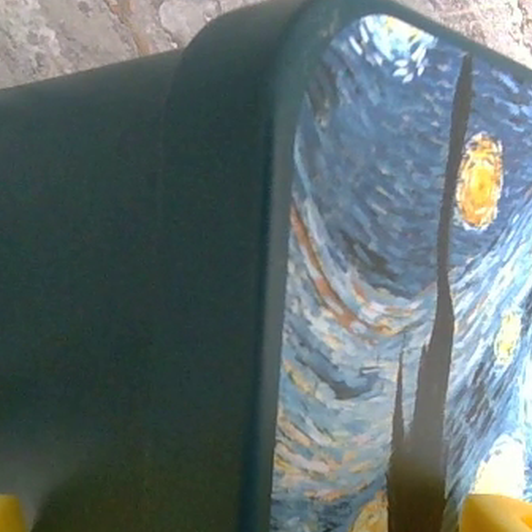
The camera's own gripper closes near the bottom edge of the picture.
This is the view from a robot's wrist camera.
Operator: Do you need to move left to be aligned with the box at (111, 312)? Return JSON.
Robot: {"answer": true}
